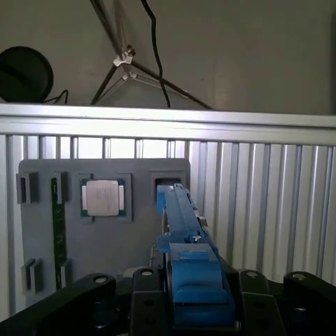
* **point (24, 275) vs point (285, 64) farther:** point (285, 64)
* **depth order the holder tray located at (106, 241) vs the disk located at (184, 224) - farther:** holder tray
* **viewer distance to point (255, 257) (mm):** 354
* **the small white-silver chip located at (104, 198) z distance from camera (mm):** 322
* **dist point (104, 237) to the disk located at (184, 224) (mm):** 204
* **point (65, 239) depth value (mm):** 334
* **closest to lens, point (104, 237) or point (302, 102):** point (104, 237)
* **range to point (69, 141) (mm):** 339
